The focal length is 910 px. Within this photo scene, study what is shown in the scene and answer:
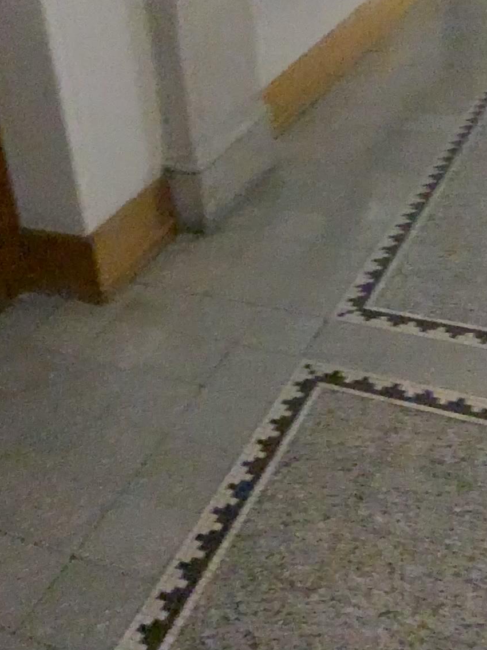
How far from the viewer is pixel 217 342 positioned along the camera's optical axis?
2.60 m

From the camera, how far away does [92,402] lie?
7.93 ft

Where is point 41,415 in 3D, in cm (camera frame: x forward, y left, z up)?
(239, 52, -23)

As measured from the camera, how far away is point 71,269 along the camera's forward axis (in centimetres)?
278

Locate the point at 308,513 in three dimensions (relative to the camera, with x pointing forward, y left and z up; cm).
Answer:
(204, -14, -41)

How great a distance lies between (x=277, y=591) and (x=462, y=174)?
6.52 feet

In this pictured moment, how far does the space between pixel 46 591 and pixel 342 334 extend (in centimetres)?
109

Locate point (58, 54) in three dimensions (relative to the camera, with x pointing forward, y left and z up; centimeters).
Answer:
(246, 51, 75)

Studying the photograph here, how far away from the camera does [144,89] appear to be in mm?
2906

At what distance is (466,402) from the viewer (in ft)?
7.55

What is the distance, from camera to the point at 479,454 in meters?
2.14

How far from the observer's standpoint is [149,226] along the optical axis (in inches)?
120

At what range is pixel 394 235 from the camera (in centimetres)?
302

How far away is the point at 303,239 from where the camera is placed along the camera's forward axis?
10.0 ft

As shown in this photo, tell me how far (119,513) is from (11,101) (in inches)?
47.6
